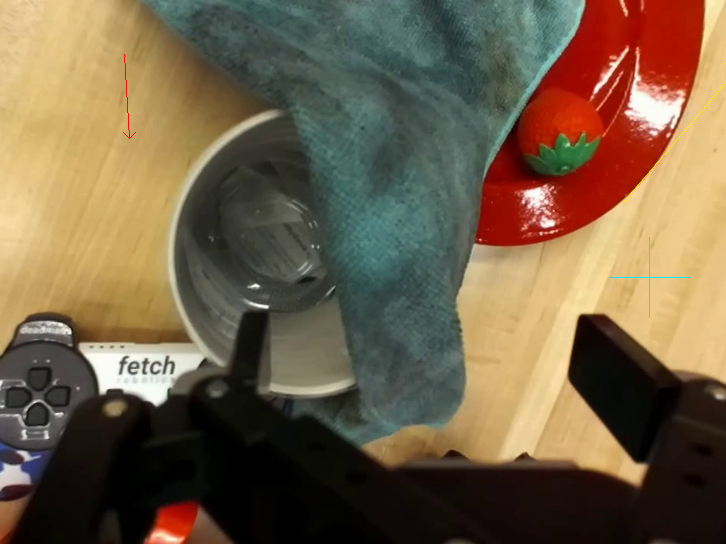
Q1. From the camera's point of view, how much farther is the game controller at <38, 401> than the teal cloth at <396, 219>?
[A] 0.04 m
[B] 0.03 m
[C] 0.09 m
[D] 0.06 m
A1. D

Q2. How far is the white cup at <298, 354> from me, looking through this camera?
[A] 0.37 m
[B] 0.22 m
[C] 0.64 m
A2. B

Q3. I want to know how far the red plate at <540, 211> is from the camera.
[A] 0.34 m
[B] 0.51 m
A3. A

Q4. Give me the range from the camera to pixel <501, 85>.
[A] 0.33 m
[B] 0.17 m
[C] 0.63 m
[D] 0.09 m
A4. A

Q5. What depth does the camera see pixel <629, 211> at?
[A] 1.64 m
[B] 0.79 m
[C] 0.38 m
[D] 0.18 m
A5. C

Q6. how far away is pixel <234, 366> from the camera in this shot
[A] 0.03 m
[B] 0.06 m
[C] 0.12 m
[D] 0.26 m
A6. C

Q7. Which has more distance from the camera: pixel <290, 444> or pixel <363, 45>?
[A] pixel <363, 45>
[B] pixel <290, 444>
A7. A

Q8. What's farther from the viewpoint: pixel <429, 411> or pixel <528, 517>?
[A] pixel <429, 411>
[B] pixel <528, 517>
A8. A

